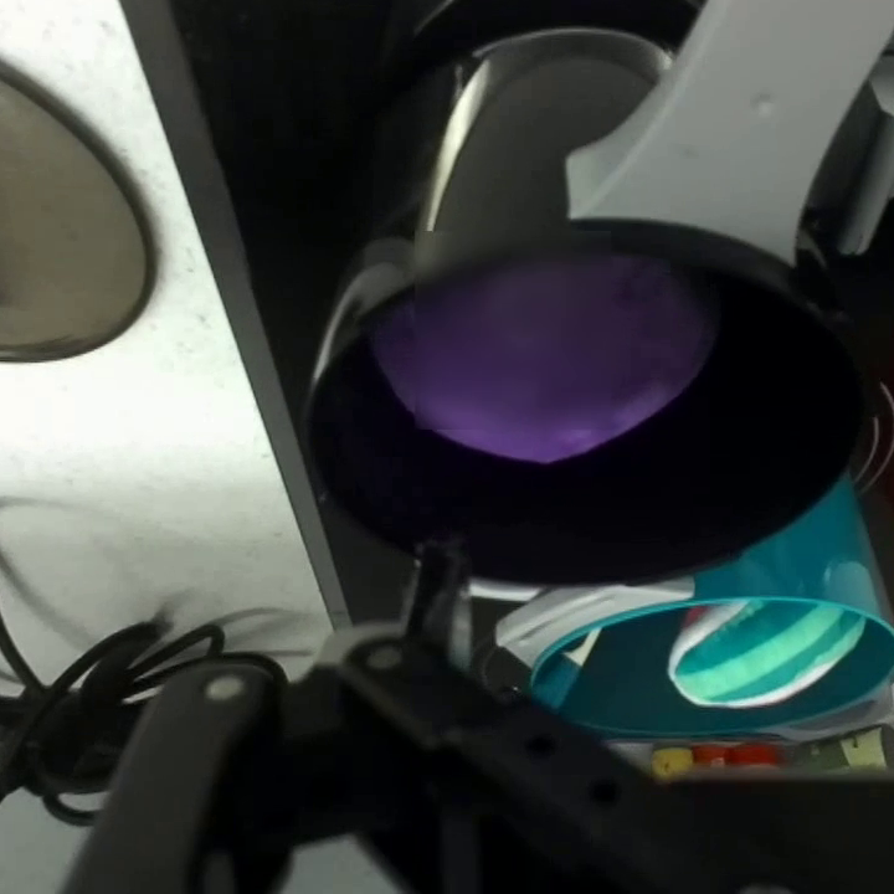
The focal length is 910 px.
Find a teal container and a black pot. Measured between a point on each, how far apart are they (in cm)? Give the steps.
Teal container: pixel (810, 566), depth ≈ 24.4 cm
Black pot: pixel (645, 510), depth ≈ 23.2 cm
Gap across the image ≈ 4.8 cm
Depth gap = 24.4 - 23.2 = 1.2 cm
Total distance = √(gap across the image² + depth gap²) = √(4.8² + 1.2²) = 4.9 cm
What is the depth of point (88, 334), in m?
0.272
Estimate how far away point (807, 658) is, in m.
0.239
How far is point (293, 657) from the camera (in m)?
0.481
